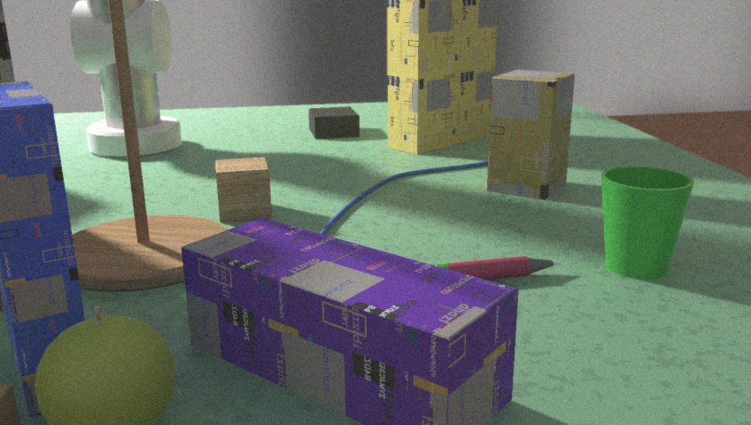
Input: Estimate the distance between the camera and the box at pixel [530, 133]. Answer in cm.
Output: 77.0
Input: Determine whether the block at pixel [243, 189] or point [125, 86] is closer to the camera.
Output: point [125, 86]
Input: Checking: how far is the box at pixel [530, 133] from the block at pixel [243, 189] in cm?
Output: 30.4
Input: So how far away from us is point [90, 397] in this picture in cm?
Output: 35.4
Input: Estimate the distance between the camera and point [246, 305]. Answer in cm.
Output: 43.8
